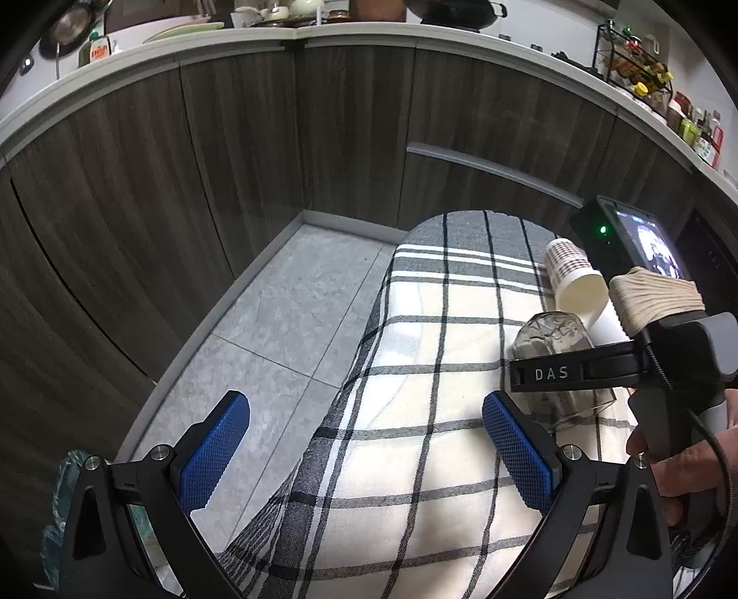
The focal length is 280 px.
What is the distance between the grey tiled floor @ x=286, y=317 and the spot at x=371, y=515, measured point to point?
Just about 76.8 cm.

Where along the depth axis is the grey tiled floor @ x=286, y=317, counting from the camera?
86.8 cm.

Give me the depth of the spot at x=300, y=495.
I'd say 15.2 cm.

Tell me the distance from the camera to the spot at x=446, y=259.
That's 32.0 cm.

Is the spot at x=371, y=299 more in the foreground than the spot at x=371, y=515? (yes/no)
No

Determine whether the spot at x=329, y=393 is located at a distance greater than 54 cm from the camera. (yes/no)
Yes

Estimate how far from the lens the spot at x=173, y=244 is.
53.6 cm.

